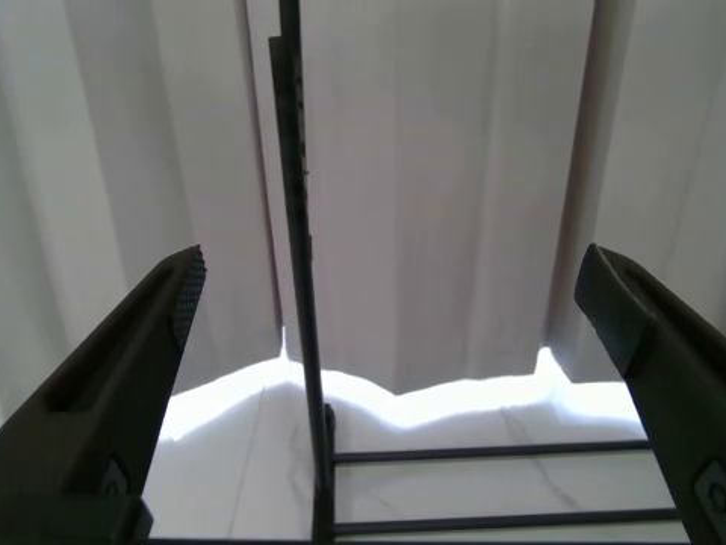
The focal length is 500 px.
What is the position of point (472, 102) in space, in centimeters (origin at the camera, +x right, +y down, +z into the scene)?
(18.5, -28.6, 83.4)

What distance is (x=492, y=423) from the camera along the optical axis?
1018mm

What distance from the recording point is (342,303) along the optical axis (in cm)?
105.0

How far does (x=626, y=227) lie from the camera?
953 millimetres

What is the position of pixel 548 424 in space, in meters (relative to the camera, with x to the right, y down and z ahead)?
(0.380, 0.312, 1.014)

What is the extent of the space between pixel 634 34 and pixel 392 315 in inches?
25.27

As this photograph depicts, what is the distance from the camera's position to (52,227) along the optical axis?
2.888 ft

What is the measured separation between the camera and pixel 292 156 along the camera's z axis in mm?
527

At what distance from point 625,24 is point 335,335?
78.3 centimetres

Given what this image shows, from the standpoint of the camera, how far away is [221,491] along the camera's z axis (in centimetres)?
87.9

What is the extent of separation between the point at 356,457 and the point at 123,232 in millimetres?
615

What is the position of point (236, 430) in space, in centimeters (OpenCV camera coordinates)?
(-25.5, 32.1, 99.1)

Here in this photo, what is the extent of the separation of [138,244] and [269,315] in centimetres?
31.1

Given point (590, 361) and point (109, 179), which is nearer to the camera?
point (109, 179)

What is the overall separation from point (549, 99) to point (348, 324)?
1.914ft

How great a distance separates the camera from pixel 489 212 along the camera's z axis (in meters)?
0.937

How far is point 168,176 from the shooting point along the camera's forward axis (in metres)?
0.893

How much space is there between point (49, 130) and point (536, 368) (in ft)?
3.517

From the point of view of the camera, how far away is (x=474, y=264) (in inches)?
38.90
